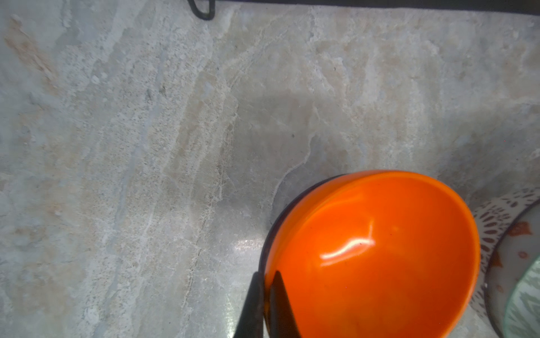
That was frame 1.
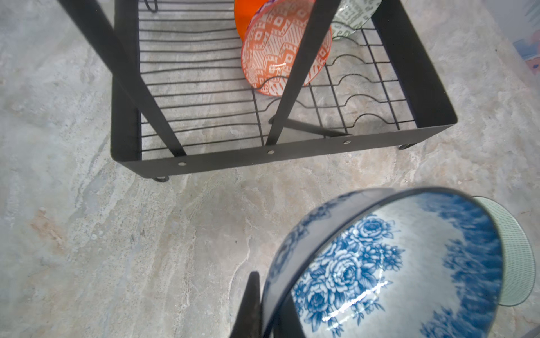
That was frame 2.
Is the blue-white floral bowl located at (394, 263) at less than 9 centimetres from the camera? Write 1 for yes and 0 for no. 0
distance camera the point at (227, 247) about 23.4 centimetres
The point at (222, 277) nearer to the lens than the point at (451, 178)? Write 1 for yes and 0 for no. 1
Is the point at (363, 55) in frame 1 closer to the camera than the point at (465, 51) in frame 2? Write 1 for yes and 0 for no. 1
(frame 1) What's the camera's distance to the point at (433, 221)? about 10.9 centimetres
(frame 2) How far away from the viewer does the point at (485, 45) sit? about 41.7 centimetres
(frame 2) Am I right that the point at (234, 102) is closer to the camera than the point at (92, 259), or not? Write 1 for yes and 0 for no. 0
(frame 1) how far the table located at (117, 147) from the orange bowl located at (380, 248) about 21.1 centimetres
